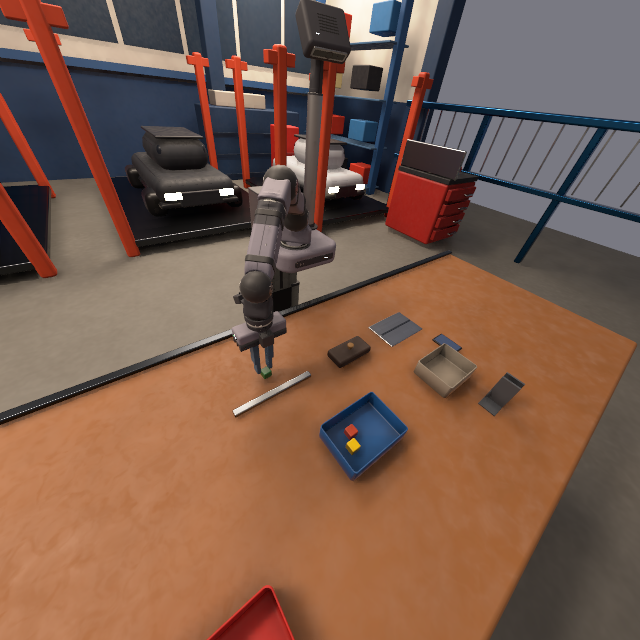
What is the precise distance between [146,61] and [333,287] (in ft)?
17.44

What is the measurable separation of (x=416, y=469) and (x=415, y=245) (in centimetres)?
361.1

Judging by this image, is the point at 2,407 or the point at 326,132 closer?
the point at 2,407

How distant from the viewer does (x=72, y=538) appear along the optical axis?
1.545 feet

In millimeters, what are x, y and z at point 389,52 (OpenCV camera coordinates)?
(1272, -4896, 4741)

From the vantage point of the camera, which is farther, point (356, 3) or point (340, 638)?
point (356, 3)

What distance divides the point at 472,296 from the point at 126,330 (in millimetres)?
2357

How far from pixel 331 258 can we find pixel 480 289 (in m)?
0.77

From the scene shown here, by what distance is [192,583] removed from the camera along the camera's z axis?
1.449ft

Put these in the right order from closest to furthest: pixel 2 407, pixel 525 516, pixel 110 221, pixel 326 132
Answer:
pixel 525 516, pixel 2 407, pixel 326 132, pixel 110 221

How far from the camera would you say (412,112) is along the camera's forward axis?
3.58 meters

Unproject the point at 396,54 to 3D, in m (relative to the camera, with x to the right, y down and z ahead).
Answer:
(1.223, -4.244, 4.140)

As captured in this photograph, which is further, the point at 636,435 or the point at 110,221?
the point at 110,221

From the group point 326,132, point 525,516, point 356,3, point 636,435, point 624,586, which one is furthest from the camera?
point 356,3

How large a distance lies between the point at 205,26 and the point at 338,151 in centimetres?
304.6

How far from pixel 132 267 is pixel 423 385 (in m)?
3.02

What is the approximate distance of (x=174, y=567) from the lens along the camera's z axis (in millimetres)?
454

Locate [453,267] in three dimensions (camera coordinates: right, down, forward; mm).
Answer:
(735, -289, 1426)

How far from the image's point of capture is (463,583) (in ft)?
1.55

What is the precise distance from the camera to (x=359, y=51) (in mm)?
5190

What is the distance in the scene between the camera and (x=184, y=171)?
332.3cm

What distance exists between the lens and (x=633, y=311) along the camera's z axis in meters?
2.87

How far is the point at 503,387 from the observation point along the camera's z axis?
73.3cm
